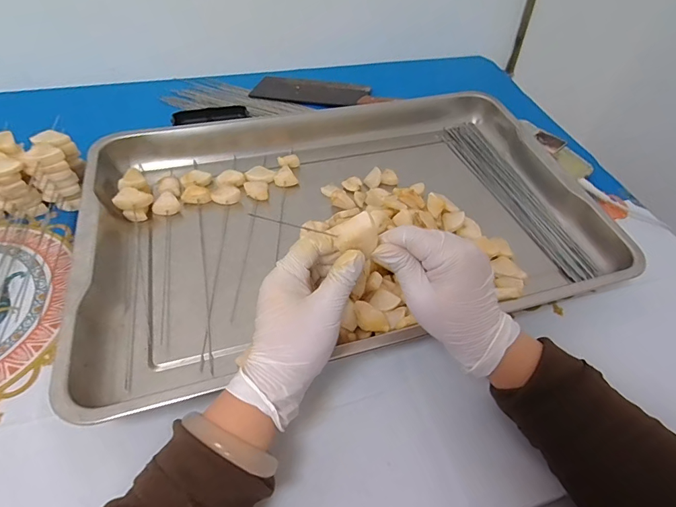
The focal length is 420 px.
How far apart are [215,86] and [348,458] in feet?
2.171

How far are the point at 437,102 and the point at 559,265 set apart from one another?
12.90 inches

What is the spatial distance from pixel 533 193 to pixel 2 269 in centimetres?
64.5

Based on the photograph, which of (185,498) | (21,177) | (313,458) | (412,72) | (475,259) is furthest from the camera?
(412,72)

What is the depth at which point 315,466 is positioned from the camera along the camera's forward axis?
0.350 m

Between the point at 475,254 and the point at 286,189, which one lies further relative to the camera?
the point at 286,189

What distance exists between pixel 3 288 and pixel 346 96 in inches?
22.24

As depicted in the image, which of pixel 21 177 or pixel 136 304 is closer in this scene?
pixel 136 304

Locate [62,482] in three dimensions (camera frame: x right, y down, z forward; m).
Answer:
(-0.215, 0.180, 0.346)

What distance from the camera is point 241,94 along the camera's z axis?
0.750m

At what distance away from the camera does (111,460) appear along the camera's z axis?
0.358m

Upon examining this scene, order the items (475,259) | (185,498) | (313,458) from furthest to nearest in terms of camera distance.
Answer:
(313,458), (475,259), (185,498)

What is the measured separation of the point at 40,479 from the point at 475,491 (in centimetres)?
34.8

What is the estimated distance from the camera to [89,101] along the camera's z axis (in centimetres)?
76.6

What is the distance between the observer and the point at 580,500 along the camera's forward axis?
0.316m

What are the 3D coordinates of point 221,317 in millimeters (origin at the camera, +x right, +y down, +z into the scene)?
(-119, 66, 444)

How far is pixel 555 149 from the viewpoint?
23.73 inches

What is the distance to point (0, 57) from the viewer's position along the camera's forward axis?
69.5 cm

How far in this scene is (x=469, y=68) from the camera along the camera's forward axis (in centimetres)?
82.7

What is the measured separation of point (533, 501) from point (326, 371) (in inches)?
7.96

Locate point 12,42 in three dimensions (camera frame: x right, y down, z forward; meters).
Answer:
(-0.505, -0.331, 0.694)

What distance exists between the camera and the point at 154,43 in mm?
788

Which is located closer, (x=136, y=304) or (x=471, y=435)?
(x=471, y=435)
